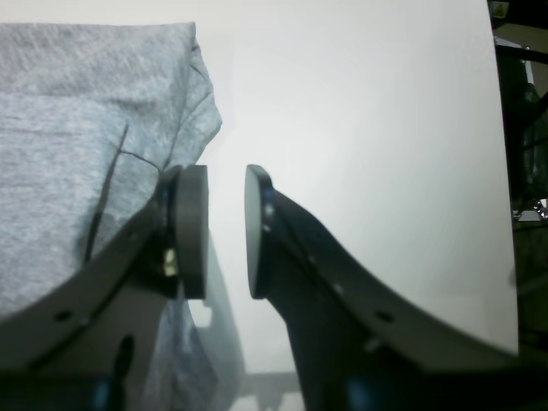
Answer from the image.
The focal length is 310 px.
Prompt: Looking at this photo, is the surface at (415, 196) or the T-shirt at (20, 143) farther from where the picture was taken?
Response: The surface at (415, 196) sits farther back.

Prompt: The surface at (410, 183) or the surface at (101, 57), which one's closer?
Response: The nearer one is the surface at (101, 57).

Prompt: How far is the surface at (217, 67) from where the picture was taken?
Response: Roughly 208 mm from the viewpoint.

Prompt: how about the surface at (445, 71), is it farther than 200 mm from the camera
Yes or no?
Response: Yes.

Prompt: Could you estimate how far the surface at (486, 136) is from the camera?
Response: Maybe 304 mm.

